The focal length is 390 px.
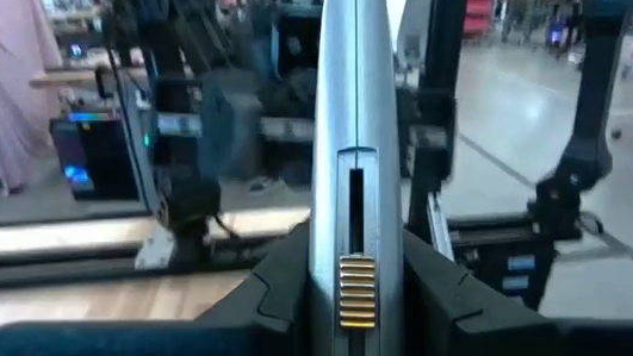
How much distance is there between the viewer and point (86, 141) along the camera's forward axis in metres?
2.127

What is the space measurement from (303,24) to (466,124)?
3.653 m

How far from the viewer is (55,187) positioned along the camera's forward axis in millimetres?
2500

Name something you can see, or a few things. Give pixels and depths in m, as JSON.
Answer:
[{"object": "silver utility knife", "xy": [352, 135], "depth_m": 0.081}]

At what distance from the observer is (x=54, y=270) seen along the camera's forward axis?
1.920 feet

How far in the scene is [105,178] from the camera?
223.1 centimetres

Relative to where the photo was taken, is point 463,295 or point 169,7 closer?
point 463,295

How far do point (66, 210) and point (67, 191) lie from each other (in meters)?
0.284

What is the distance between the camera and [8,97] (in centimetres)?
239.9

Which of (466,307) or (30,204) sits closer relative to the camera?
(466,307)

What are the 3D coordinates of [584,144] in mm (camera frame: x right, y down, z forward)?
(404, -50, 581)

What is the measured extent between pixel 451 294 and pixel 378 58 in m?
0.052

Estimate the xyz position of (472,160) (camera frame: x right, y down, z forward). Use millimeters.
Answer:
(1182, -136, 2935)

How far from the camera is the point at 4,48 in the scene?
2.365 m

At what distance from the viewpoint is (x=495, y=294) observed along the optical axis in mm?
66

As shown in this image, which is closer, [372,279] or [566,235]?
[372,279]

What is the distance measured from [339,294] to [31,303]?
643 millimetres

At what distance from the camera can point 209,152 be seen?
221 mm
